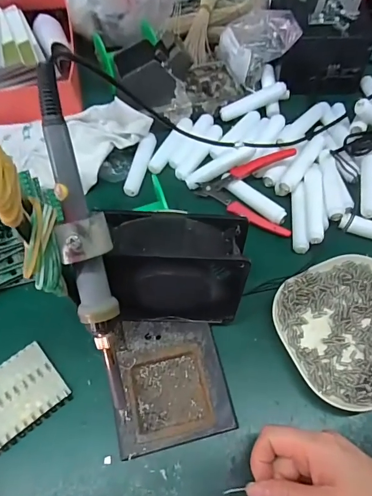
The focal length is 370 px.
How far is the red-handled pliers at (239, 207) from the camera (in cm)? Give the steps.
Edge pixels: (195, 192), (296, 149)
Physical size parallel to the image plane: about 12.7 cm
Size in the image = sqrt((296 - 195)^2 + (192 - 149)^2) = 110 px
Depth = focal length * physical size / size in the image = 370 * 12.7 / 110 = 42.7 cm
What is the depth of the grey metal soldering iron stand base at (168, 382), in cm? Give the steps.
Edge pixels: (168, 321), (168, 448)
Physical size parallel to the image plane: about 11.6 cm
Size in the image = 448 - 321 = 127 px
Depth = focal length * physical size / size in the image = 370 * 11.6 / 127 = 33.8 cm
